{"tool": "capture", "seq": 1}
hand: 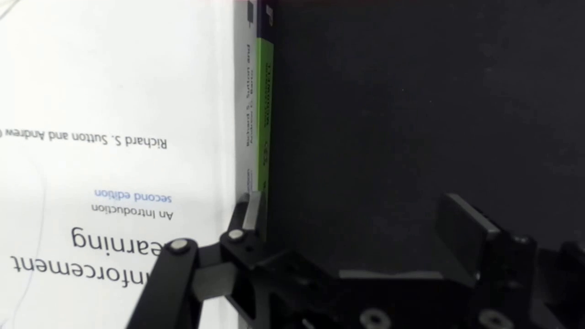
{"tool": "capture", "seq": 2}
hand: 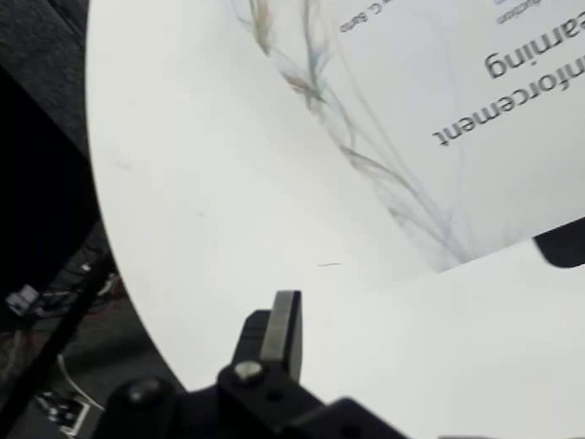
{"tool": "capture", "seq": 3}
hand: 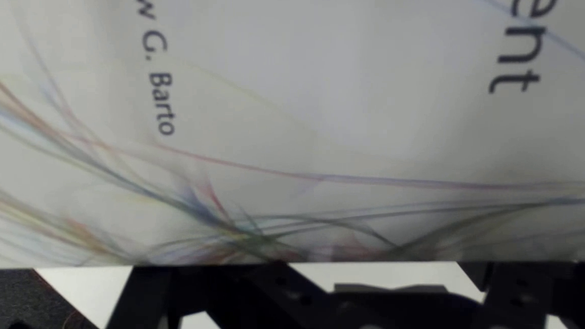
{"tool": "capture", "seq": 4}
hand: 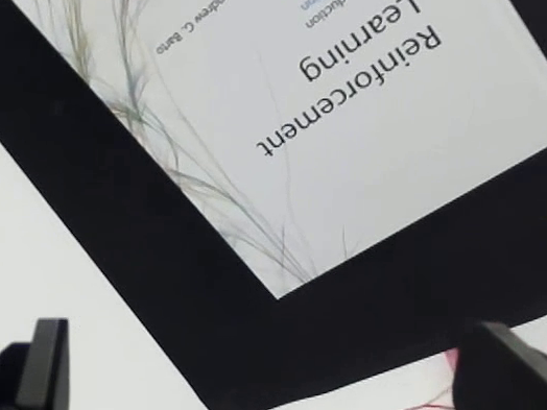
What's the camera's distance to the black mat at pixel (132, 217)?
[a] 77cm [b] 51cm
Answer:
b
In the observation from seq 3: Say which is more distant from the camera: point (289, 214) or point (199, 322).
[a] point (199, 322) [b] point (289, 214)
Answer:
a
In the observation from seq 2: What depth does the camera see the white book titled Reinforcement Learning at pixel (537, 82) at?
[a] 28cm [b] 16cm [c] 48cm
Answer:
a
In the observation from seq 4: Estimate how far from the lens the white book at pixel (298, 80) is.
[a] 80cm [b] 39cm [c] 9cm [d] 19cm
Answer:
b
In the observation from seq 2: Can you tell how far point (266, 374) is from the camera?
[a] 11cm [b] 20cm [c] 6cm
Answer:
a
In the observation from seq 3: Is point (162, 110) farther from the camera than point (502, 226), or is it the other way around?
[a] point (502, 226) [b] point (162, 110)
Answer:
a
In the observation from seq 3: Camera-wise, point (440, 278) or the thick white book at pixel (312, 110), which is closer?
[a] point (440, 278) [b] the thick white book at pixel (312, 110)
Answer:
b
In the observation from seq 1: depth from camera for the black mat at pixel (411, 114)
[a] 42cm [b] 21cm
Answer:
b
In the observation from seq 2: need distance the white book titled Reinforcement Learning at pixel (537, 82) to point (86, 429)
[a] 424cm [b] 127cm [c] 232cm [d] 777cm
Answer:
c
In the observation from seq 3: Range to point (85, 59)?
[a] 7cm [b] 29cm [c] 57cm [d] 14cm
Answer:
a
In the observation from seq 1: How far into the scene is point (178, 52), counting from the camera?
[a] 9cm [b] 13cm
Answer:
b
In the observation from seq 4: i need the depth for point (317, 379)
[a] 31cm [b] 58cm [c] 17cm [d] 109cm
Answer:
b
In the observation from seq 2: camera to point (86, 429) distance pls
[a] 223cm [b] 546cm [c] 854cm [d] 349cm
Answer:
a
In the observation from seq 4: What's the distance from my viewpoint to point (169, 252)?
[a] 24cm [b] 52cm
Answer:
b
